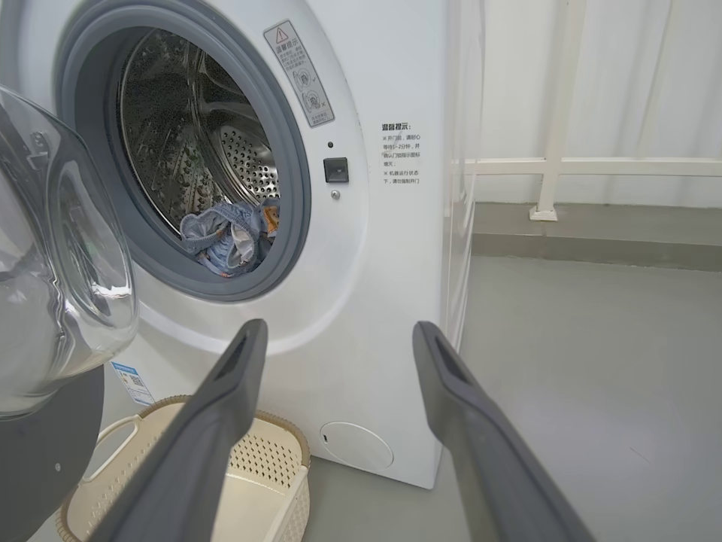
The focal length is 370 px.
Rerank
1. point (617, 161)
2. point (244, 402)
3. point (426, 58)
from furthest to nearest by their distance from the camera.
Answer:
point (617, 161) > point (426, 58) > point (244, 402)

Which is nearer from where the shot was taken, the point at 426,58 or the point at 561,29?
the point at 426,58

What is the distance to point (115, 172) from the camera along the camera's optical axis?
490 mm

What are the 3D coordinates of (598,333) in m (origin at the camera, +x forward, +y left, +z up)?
(0.823, -0.513, -0.136)

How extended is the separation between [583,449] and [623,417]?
0.108 meters

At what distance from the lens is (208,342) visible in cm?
51.7

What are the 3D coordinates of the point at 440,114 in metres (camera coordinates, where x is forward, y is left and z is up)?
(0.282, -0.057, 0.113)

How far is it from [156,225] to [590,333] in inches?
34.65

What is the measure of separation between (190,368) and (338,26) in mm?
498

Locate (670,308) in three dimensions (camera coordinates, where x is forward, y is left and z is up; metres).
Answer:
(0.878, -0.710, -0.087)

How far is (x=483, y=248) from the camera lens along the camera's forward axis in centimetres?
115.2

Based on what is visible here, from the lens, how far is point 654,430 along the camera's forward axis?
60.2 centimetres

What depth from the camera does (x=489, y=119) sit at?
1.157 metres

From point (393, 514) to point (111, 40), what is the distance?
672mm

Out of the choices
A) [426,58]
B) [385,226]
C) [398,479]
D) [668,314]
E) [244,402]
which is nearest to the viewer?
[244,402]

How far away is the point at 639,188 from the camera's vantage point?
116.9cm

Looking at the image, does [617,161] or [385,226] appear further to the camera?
[617,161]

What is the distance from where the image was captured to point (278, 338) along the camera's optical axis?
0.473 metres

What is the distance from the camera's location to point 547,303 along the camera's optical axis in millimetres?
926

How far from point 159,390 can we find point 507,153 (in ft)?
3.726

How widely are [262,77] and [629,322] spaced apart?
0.905 meters

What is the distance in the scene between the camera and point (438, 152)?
29.4 centimetres
